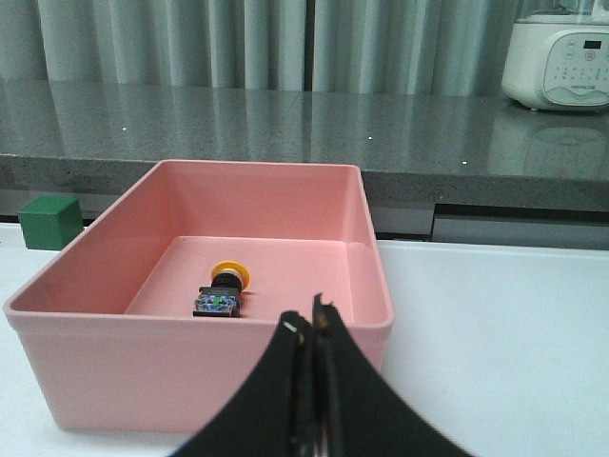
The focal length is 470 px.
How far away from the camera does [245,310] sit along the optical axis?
45.3cm

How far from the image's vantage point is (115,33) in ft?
3.73

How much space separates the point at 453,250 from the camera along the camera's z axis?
23.05 inches

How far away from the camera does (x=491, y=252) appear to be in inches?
22.93

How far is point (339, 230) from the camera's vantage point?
58.6 centimetres

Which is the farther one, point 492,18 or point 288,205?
point 492,18

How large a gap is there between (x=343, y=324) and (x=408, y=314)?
1.244ft

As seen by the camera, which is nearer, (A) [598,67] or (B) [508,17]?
(A) [598,67]

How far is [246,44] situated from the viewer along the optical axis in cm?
113.3

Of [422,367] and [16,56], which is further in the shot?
[16,56]

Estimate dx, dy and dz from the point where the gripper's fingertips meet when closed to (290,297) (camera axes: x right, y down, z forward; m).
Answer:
(-0.014, 0.050, 0.360)

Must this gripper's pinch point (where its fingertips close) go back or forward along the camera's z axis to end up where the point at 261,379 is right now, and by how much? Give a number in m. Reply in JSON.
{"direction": "back", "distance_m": 0.035}

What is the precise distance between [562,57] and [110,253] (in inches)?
34.24

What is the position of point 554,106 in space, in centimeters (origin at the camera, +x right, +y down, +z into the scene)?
(49.4, -21.7, 92.4)

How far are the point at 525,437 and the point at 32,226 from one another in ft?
1.77

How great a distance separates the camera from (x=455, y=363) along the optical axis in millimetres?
398

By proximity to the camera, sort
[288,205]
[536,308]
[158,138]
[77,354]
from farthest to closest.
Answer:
1. [158,138]
2. [288,205]
3. [536,308]
4. [77,354]

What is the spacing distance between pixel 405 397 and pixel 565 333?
18.5cm

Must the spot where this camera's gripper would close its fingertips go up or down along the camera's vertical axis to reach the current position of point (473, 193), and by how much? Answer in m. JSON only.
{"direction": "up", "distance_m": 0.061}

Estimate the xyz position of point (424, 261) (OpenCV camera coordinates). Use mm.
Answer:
(147, 52, 558)

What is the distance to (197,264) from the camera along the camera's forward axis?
534 millimetres

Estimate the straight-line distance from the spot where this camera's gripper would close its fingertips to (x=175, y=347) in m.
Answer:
0.20

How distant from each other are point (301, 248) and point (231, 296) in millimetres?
170

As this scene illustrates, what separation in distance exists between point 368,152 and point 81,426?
46.9 cm

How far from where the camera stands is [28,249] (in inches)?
22.31

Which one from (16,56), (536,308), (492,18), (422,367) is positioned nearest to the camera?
(422,367)

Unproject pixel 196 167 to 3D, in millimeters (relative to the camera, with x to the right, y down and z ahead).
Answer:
(-126, -60, 561)
